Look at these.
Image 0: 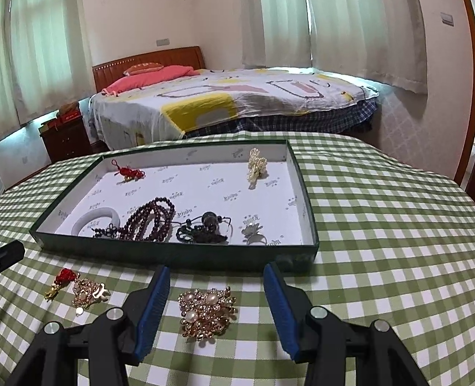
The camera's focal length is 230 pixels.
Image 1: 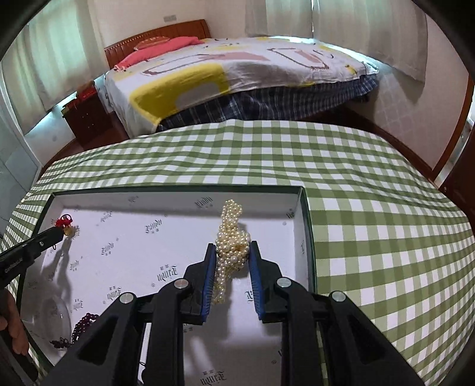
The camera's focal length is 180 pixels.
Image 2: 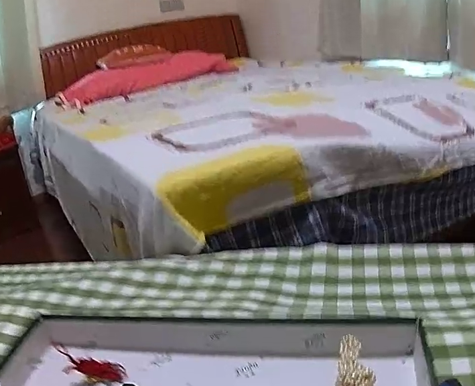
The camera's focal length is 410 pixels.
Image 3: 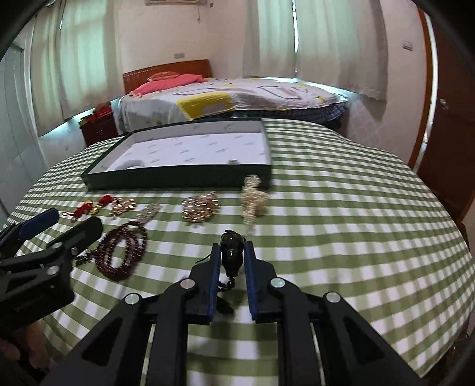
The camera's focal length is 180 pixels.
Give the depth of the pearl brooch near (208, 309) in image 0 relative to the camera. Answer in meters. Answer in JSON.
{"estimate_m": 0.14}

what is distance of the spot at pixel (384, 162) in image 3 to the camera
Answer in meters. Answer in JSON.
{"estimate_m": 0.30}

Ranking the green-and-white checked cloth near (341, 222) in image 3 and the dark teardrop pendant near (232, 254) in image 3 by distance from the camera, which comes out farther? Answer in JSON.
{"estimate": "green-and-white checked cloth"}

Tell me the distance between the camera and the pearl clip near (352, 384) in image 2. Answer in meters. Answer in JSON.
{"estimate_m": 0.23}

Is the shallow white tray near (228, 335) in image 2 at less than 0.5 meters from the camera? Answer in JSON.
{"estimate": true}

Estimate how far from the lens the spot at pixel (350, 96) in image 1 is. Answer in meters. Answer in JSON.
{"estimate_m": 0.72}

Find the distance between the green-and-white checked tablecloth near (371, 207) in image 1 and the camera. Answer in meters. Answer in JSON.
{"estimate_m": 0.14}

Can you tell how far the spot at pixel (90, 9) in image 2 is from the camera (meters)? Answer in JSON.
{"estimate_m": 2.34}

